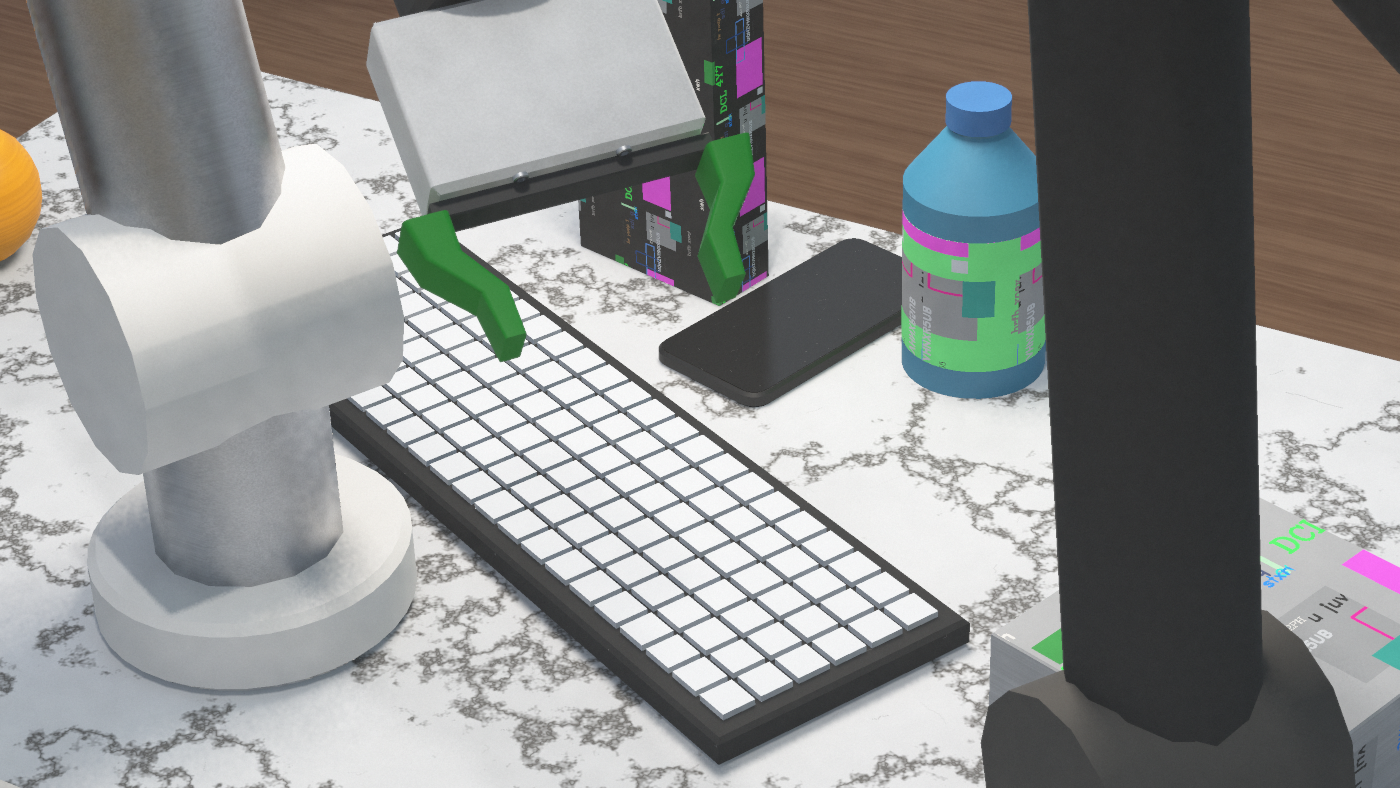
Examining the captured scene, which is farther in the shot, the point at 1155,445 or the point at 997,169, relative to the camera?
the point at 997,169

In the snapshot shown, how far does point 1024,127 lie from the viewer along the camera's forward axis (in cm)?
320.8

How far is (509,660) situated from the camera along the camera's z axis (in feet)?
4.153

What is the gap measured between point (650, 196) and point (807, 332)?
0.358 ft

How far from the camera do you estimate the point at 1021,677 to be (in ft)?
3.872

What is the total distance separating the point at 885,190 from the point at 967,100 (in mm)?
1735

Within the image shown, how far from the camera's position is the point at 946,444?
1391mm

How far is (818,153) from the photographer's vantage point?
3.173 metres

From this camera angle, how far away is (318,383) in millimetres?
1212

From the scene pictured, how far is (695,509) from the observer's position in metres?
1.329

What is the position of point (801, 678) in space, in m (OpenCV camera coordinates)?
(0.041, 0.116, 1.224)

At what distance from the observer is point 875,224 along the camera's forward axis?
3.045 meters

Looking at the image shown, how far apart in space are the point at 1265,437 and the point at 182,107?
1.731 feet

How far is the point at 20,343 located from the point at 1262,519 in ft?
2.049

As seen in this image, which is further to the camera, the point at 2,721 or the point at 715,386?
the point at 715,386

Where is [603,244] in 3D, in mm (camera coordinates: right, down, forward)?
(-49, -76, 1539)

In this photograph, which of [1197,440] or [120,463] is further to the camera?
[120,463]
